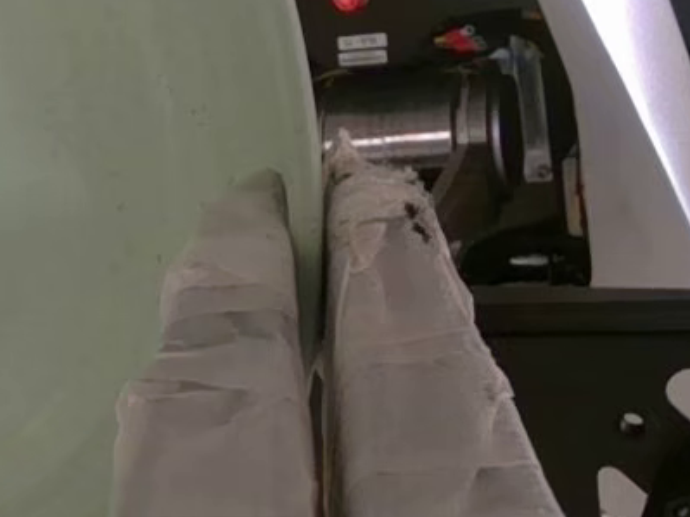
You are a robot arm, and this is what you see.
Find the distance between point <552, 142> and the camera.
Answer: 86.8 centimeters.
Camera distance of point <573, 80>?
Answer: 84.0 centimeters.
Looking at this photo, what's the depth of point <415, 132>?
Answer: 86.9 centimeters.
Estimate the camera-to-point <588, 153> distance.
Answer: 85.2 centimeters.
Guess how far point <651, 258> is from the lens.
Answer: 85.8 centimeters.
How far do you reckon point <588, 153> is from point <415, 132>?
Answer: 12.8 centimeters.
